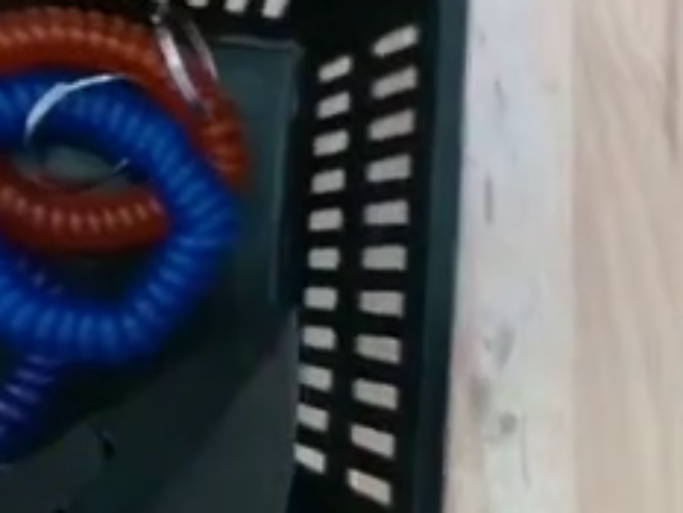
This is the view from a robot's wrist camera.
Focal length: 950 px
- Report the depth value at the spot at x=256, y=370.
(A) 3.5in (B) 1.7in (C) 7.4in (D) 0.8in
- A
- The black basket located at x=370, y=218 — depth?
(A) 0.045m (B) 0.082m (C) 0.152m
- C
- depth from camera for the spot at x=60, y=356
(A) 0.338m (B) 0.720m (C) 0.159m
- C
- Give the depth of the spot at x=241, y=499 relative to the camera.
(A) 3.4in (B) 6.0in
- A
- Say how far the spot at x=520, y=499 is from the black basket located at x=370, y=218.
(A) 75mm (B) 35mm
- A
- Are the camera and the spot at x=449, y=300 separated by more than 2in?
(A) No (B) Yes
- B
